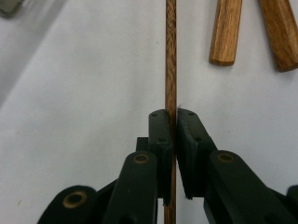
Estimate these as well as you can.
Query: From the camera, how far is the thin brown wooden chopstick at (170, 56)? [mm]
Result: I'd say 91 mm.
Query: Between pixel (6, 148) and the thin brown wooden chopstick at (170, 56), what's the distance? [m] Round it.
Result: Best guess: 0.13 m.
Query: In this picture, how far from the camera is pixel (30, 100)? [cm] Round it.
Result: The camera is 14 cm from pixel (30, 100).
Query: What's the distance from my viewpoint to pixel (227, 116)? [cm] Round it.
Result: Depth: 14 cm.
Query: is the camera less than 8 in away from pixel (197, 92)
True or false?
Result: true
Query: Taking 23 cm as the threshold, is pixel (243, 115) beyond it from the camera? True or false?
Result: false
